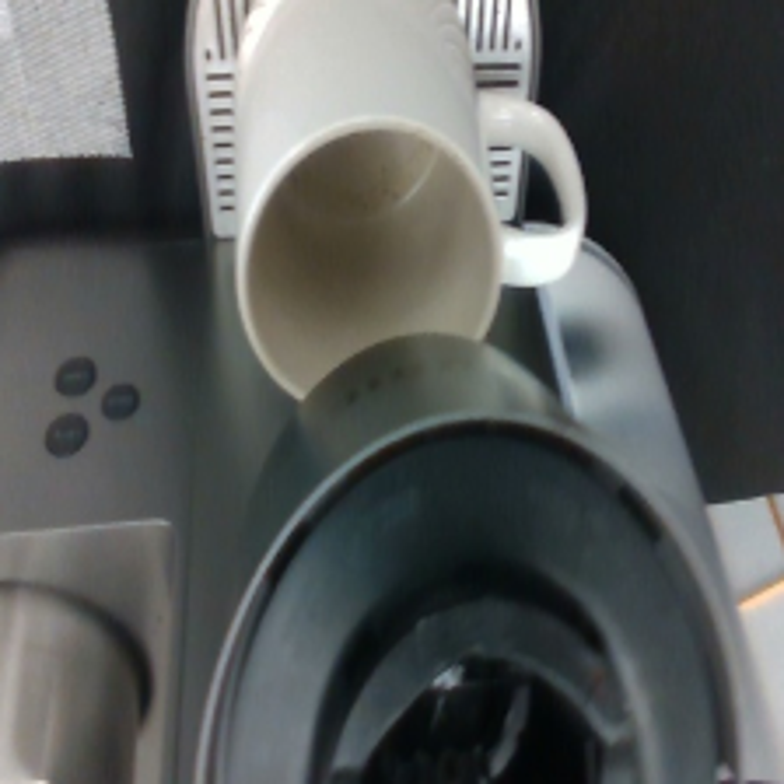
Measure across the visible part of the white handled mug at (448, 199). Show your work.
Real size ~ 13.1 cm
Edges: (239, 199), (582, 199)
Size in pixels = 582 - 239 = 343 px
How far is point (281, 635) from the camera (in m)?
0.158
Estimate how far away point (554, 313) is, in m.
0.396
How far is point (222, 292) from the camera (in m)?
0.385
